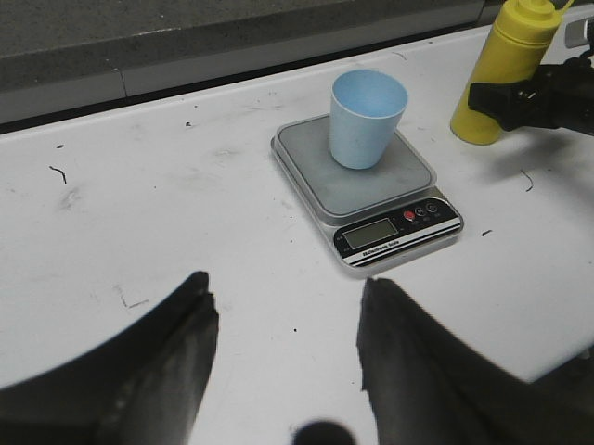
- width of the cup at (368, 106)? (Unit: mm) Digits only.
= 65
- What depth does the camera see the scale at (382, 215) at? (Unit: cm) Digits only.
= 47
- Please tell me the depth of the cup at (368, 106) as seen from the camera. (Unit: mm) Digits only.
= 479
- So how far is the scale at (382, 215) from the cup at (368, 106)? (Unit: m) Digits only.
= 0.12
